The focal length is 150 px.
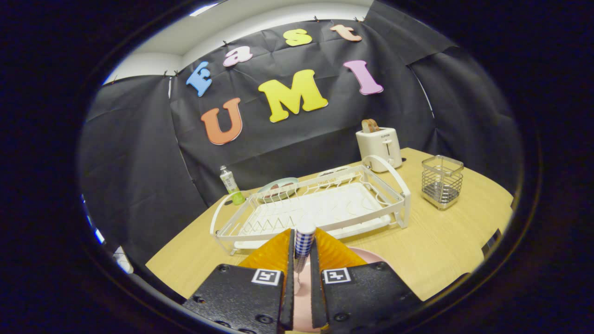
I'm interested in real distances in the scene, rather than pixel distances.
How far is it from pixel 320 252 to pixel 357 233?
187 mm

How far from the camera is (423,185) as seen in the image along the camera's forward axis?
0.929 feet

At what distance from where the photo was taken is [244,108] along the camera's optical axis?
769mm

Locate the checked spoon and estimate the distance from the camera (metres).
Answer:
(304,240), 0.097 metres

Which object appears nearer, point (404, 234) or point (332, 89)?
point (404, 234)

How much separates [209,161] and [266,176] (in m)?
0.418

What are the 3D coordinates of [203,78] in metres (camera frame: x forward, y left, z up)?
(0.688, 0.713, 0.772)

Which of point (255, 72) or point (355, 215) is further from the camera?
point (255, 72)

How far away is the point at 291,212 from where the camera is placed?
0.415m

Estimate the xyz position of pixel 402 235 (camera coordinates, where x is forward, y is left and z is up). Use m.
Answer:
(0.197, -0.183, -0.135)

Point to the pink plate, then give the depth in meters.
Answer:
[366, 254], 0.176 meters

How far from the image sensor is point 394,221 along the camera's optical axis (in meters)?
0.247

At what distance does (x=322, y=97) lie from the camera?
736mm

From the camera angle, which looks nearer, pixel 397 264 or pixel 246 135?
pixel 397 264

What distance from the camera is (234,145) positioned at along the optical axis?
831 millimetres

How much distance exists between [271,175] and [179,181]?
25.35 inches

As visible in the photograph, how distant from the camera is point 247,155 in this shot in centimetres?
84.4

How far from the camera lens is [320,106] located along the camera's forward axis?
0.752 meters

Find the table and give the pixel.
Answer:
(445, 240)

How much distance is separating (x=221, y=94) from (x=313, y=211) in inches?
37.24
